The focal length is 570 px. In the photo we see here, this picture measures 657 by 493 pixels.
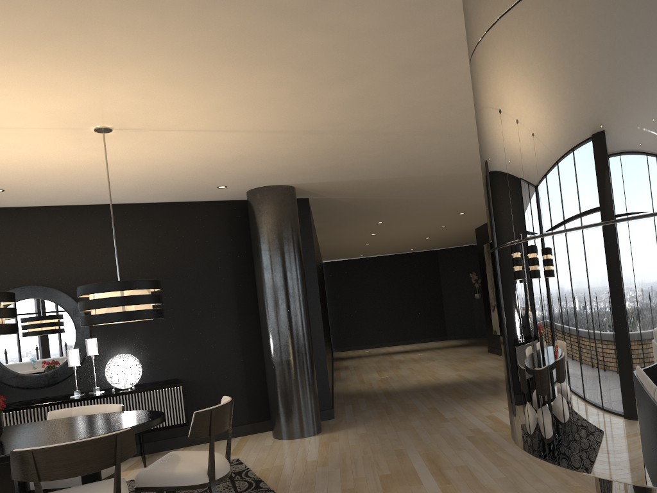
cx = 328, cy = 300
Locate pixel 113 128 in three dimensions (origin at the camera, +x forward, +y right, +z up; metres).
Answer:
(3.85, -1.46, 1.17)

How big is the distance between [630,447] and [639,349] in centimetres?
23

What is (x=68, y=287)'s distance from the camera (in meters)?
5.93

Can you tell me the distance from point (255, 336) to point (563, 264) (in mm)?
5476

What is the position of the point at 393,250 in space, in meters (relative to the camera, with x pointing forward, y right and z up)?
(15.75, 1.81, 1.39)

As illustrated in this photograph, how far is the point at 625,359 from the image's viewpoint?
49.7 inches

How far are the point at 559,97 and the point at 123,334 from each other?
556 centimetres

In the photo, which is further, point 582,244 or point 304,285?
point 304,285

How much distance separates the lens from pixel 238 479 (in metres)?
4.74

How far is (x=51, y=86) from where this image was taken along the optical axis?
311cm

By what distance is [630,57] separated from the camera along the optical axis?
1.21 metres

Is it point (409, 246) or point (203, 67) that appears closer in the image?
point (203, 67)

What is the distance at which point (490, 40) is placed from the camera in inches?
61.3

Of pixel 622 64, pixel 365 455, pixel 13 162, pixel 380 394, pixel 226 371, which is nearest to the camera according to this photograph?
pixel 622 64

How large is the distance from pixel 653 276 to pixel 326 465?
4059 millimetres

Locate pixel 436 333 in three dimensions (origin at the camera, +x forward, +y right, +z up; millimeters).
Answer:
(16933, 3232, -976)

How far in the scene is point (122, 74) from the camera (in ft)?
10.0

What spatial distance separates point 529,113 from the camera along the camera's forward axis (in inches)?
56.3

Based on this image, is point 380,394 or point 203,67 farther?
point 380,394

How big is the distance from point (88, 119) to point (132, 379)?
278 centimetres

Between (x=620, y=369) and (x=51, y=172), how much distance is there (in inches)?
186

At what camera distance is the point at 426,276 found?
667 inches

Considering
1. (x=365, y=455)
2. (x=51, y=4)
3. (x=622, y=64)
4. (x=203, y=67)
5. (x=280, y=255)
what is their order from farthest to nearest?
1. (x=280, y=255)
2. (x=365, y=455)
3. (x=203, y=67)
4. (x=51, y=4)
5. (x=622, y=64)
